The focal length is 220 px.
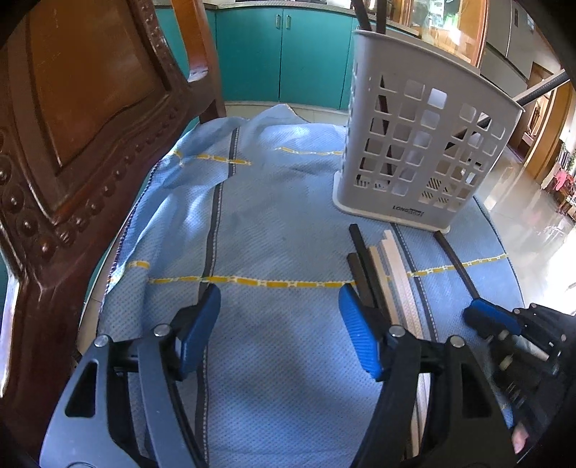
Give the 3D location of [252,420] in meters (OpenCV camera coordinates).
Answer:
(-0.014, 0.108, 0.092)

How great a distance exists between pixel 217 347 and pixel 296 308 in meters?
0.056

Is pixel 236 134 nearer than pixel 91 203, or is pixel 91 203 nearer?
pixel 91 203

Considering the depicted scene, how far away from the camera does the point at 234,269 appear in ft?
0.484

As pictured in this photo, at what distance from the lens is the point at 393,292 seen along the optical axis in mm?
145

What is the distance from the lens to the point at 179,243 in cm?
15.7

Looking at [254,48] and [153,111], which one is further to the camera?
[254,48]

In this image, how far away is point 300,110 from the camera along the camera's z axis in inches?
51.28

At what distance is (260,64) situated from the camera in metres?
1.098

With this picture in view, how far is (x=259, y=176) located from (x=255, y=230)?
64mm

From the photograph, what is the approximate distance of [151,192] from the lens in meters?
0.176

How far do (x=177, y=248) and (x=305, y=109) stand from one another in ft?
4.760

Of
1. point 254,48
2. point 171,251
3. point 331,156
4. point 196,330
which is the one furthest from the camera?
point 254,48

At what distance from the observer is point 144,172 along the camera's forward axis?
0.126 meters

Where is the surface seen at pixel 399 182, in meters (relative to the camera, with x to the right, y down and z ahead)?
(0.098, -0.040, 0.157)

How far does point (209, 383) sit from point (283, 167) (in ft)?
0.653

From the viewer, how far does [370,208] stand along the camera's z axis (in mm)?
186

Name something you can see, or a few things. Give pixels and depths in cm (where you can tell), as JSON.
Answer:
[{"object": "blue cloth", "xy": [288, 223], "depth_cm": 17.8}, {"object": "floor", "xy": [533, 216]}, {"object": "white holder", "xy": [421, 144], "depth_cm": 12.5}]
